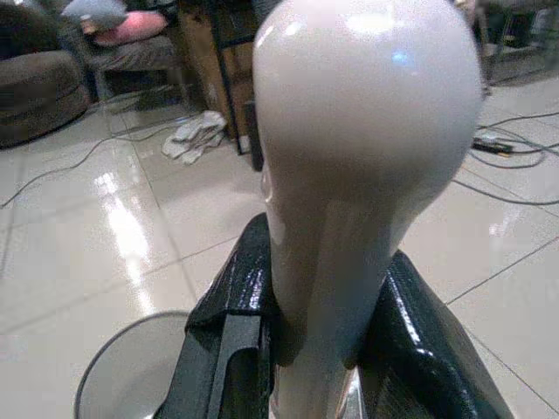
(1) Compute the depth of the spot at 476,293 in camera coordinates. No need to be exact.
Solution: 86cm
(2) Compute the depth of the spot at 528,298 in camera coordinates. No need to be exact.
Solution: 84cm
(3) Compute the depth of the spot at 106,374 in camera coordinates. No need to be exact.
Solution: 56cm
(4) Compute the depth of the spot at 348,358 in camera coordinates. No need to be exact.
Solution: 7cm
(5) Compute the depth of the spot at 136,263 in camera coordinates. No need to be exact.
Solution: 104cm
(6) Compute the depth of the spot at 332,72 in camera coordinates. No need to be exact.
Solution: 6cm
